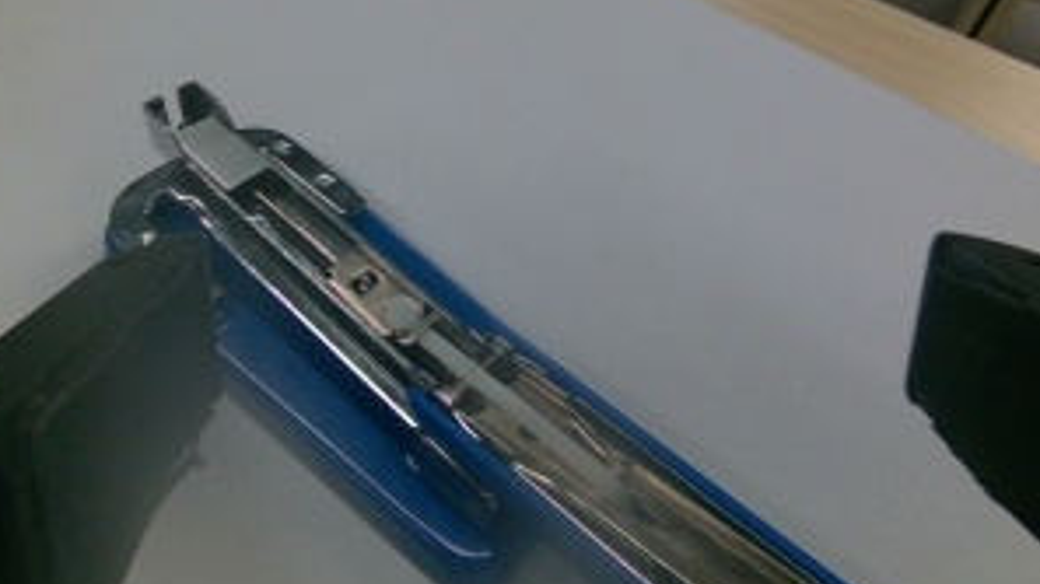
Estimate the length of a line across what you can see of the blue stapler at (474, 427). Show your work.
Physical size ≈ 4.6 cm
Edges: (390, 533), (536, 350)
Apparent size = √((536 − 390)² + (533 − 350)²) = 234 px
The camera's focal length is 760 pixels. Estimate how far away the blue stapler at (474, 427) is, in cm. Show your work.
Distance = focal length × physical size ÷ apparent size = 760 × 4.6 ÷ 234 = 14.9 cm
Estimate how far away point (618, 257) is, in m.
0.212
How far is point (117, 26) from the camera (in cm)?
26.7
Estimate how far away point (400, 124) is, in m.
0.242
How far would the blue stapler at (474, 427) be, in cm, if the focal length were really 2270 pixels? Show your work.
Distance = focal length × physical size ÷ apparent size = 2270 × 4.6 ÷ 234 = 44.6 cm
